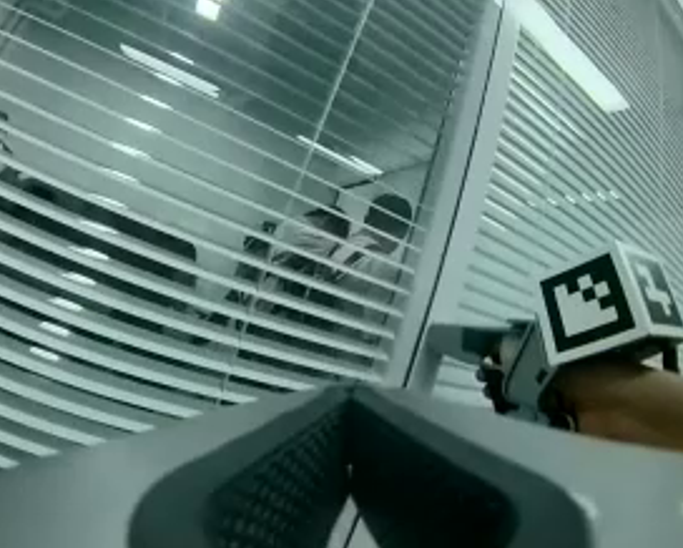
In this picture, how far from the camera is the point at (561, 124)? 48.7 centimetres
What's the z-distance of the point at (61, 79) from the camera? 23.2 centimetres
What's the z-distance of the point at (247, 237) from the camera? 31.2 centimetres
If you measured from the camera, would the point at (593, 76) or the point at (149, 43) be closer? the point at (149, 43)
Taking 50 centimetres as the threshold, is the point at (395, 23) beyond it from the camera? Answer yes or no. no
